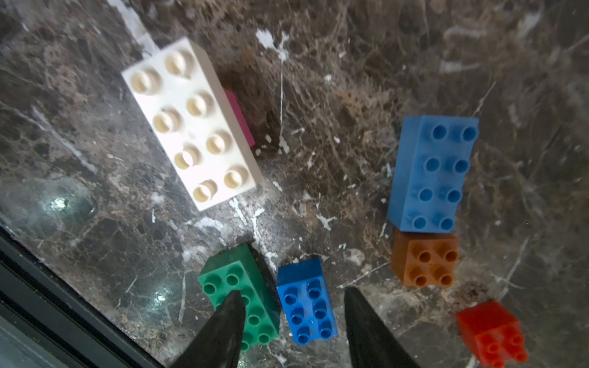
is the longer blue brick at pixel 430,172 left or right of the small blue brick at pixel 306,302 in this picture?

right

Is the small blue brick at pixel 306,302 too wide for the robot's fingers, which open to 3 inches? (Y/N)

N

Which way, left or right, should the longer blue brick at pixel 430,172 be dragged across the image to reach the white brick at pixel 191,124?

left

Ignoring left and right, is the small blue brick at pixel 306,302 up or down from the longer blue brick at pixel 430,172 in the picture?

down

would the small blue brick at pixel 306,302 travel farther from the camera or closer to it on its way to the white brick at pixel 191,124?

closer

